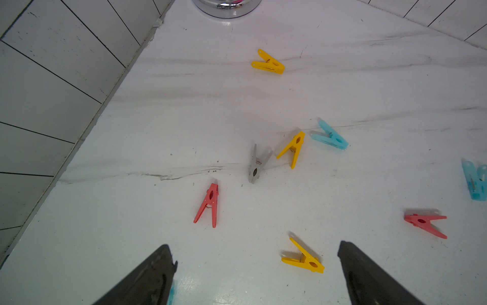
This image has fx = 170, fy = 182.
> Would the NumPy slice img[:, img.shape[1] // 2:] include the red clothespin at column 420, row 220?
yes
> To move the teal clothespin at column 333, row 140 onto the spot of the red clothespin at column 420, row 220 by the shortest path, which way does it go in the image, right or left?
right
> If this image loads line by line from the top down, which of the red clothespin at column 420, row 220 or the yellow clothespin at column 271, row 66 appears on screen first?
the yellow clothespin
